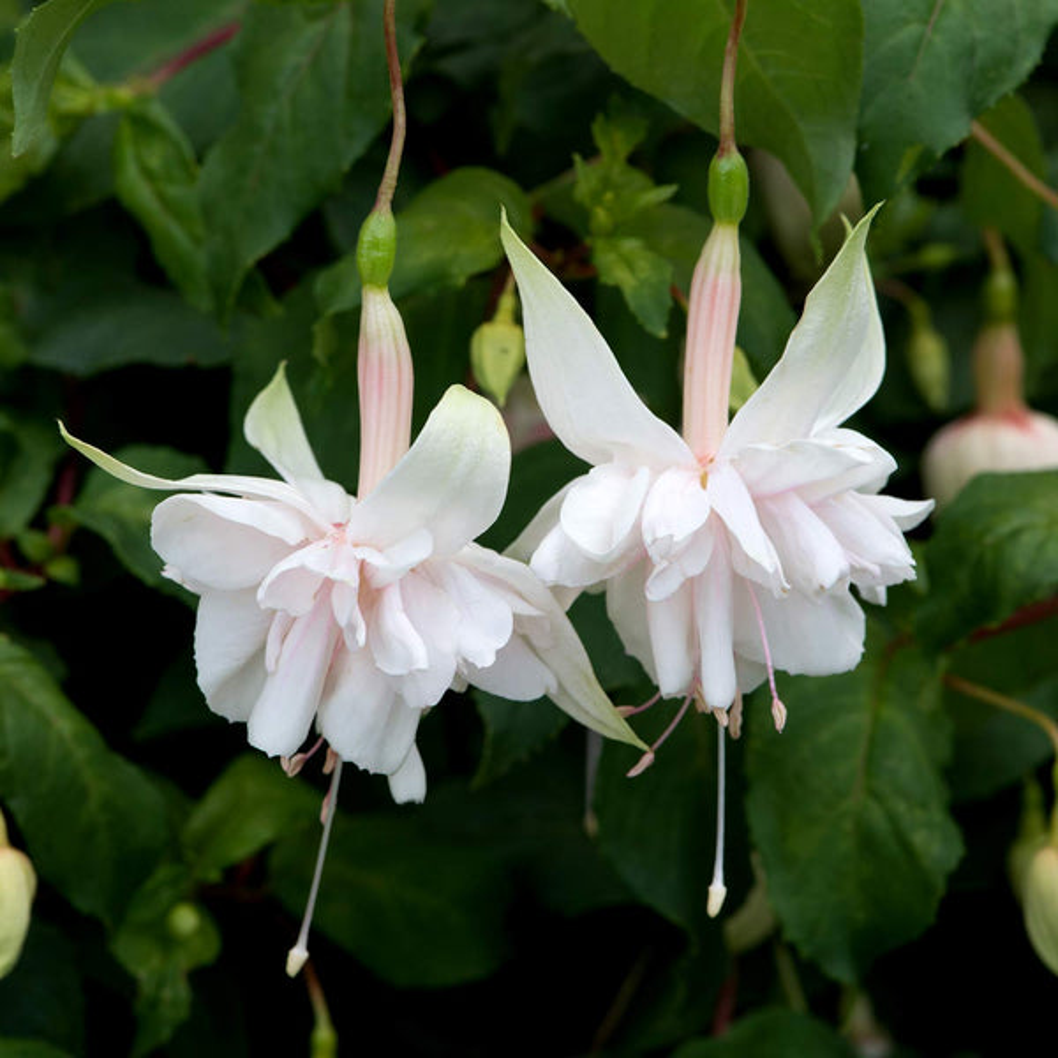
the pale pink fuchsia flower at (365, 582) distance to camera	0.237 m
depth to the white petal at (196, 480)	0.233 m
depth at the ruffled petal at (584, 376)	0.234 m
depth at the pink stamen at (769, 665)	0.241 m
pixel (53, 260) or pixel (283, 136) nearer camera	Pixel (283, 136)
